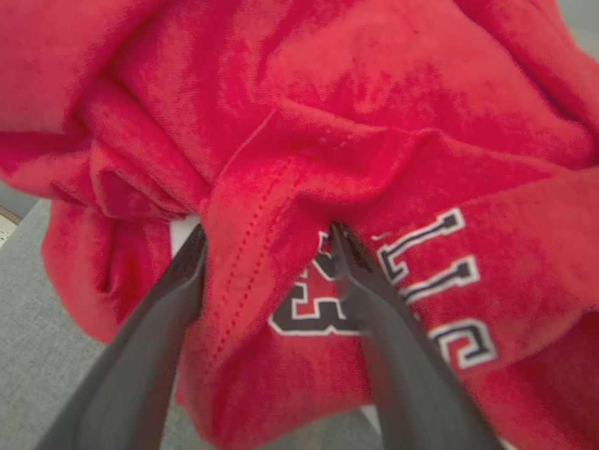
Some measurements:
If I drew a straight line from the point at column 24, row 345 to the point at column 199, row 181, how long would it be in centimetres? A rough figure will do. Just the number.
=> 11
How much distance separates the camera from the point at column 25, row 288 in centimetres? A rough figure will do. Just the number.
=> 13
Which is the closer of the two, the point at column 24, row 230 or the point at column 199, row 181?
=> point at column 199, row 181
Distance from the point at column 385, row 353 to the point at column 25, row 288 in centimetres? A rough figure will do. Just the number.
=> 16
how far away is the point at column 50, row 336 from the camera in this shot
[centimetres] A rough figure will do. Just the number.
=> 12
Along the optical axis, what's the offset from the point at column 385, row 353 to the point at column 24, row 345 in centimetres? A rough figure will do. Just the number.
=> 4
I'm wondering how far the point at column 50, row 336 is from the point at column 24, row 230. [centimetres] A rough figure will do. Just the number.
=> 7
